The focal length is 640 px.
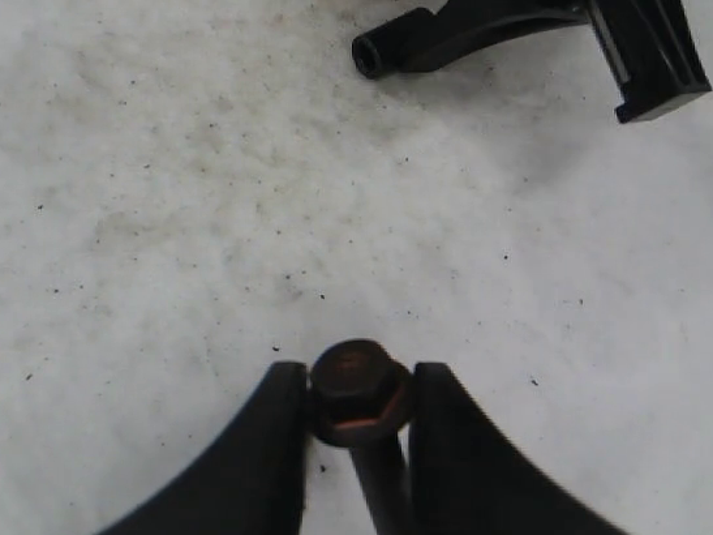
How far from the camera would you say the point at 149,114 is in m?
0.228

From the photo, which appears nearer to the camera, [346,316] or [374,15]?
[346,316]

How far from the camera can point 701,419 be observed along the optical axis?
0.234 m

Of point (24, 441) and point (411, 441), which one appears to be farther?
point (24, 441)

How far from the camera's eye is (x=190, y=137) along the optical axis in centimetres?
22.8

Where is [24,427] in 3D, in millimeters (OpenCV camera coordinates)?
(-92, 44, 182)

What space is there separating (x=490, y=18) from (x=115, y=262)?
0.145 m

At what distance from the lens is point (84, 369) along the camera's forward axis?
0.191 m

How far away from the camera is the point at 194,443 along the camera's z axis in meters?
0.191

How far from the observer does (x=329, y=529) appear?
191 mm

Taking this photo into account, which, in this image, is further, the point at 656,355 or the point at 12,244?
the point at 656,355

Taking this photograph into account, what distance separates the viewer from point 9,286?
7.67 inches

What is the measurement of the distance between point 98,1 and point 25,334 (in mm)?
131

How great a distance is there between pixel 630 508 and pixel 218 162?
0.588ft

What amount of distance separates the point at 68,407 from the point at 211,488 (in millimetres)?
128

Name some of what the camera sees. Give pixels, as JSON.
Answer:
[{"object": "bolt", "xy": [370, 454]}]

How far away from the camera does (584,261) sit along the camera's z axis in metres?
0.249

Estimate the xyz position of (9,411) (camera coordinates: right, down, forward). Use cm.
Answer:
(-9.7, 4.0, 18.3)
